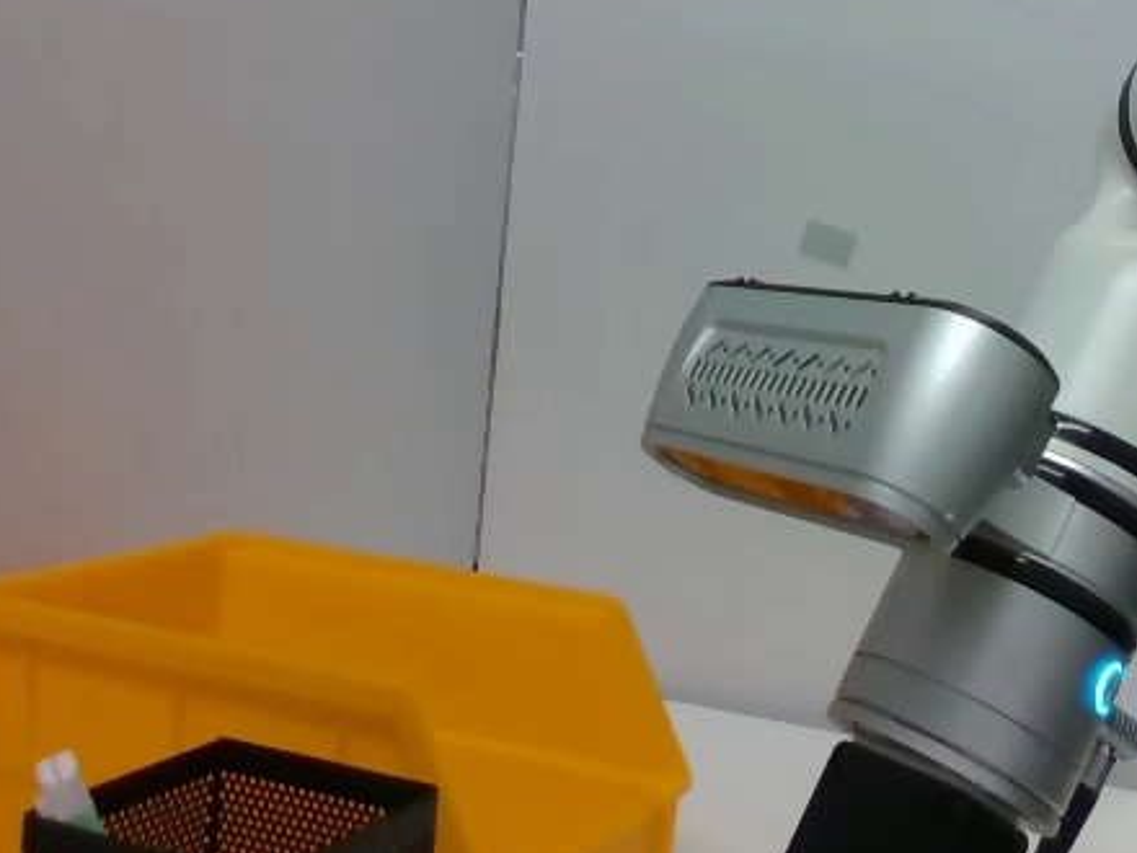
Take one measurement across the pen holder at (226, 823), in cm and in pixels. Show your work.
Actual size: about 9.5 cm
Edge pixels: (29, 812), (438, 812)
Apparent size = 438 - 29 = 409 px
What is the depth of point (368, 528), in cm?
82.4
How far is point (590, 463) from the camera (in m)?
0.908
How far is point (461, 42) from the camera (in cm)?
86.4
